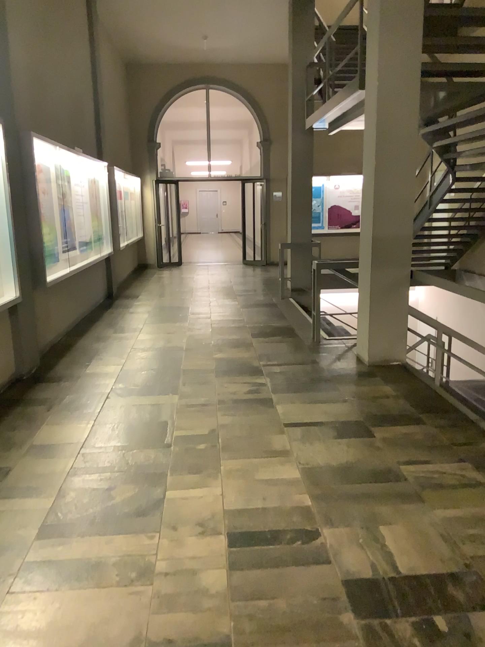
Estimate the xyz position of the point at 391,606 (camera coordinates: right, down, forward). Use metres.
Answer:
(0.56, 1.09, 2.01)

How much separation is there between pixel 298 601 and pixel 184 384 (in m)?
2.69

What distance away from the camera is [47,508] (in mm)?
2727

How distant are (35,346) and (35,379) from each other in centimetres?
30

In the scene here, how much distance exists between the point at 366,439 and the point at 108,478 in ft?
5.33

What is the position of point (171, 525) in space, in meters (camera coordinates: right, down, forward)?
(-0.33, 1.00, 2.56)

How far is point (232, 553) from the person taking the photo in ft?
7.68

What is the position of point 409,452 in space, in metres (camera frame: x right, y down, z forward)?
(1.03, 0.83, 3.28)

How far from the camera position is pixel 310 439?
3.49 meters

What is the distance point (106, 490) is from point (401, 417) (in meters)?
2.11

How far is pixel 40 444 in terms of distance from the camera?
3463 mm

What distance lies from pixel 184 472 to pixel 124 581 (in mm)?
912

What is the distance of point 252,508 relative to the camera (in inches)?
106

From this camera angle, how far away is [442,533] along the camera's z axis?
2.46 meters

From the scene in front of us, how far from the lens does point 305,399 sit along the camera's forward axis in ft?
13.8

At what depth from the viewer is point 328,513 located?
2.64 metres

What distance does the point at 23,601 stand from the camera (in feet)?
6.81

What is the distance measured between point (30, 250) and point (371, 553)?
3735 millimetres
